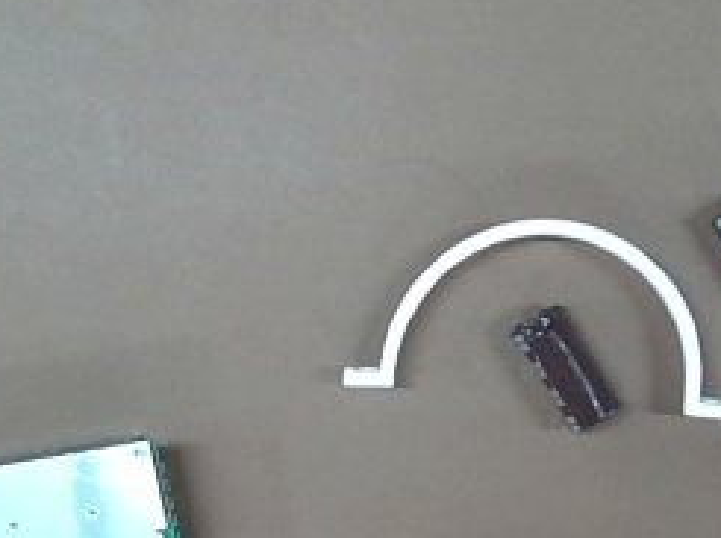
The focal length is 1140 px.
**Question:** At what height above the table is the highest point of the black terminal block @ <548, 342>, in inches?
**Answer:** 1.1in.

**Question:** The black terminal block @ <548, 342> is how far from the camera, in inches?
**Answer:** 22.5in.

